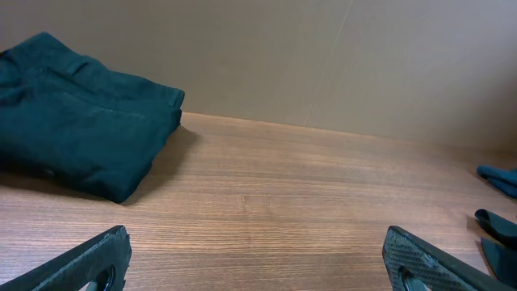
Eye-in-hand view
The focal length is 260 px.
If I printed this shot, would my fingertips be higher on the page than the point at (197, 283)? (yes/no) yes
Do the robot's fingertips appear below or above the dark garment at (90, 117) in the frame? below
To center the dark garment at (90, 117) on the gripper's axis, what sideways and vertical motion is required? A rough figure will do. left 23 centimetres, then down 5 centimetres
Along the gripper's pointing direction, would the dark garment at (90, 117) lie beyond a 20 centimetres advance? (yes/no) yes
